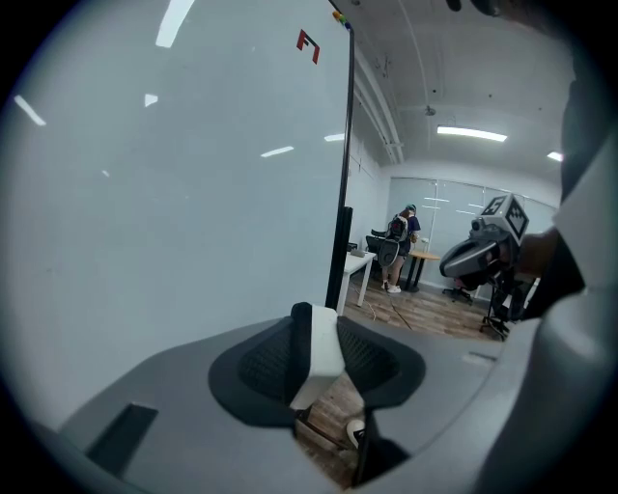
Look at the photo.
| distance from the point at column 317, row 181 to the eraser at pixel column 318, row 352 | 200 mm |
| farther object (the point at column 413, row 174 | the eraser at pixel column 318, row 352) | the point at column 413, row 174 |
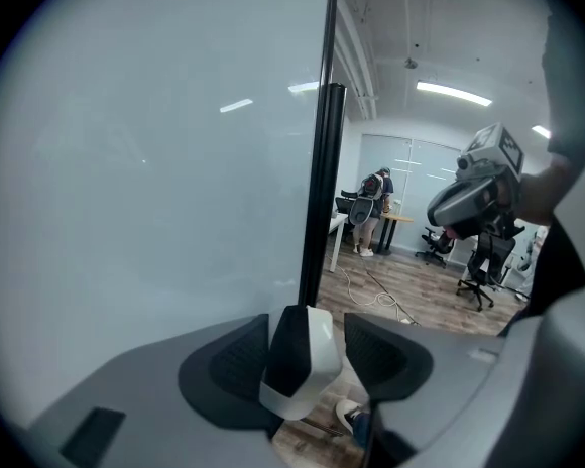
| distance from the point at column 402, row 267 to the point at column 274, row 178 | 2789 mm |
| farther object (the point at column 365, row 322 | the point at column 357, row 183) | the point at column 357, row 183 |
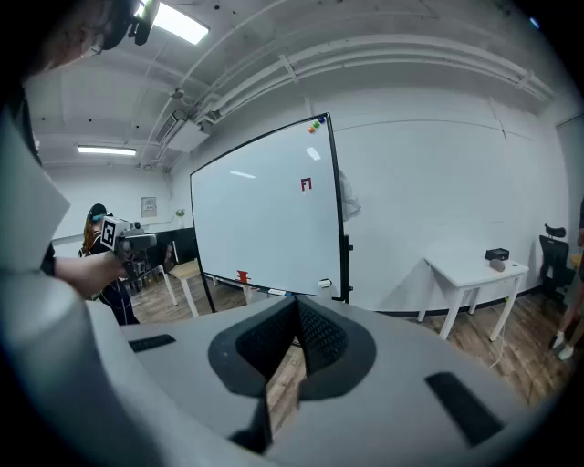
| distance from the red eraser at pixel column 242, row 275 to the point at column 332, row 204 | 739 mm |
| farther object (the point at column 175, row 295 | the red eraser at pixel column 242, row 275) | the point at column 175, row 295 |
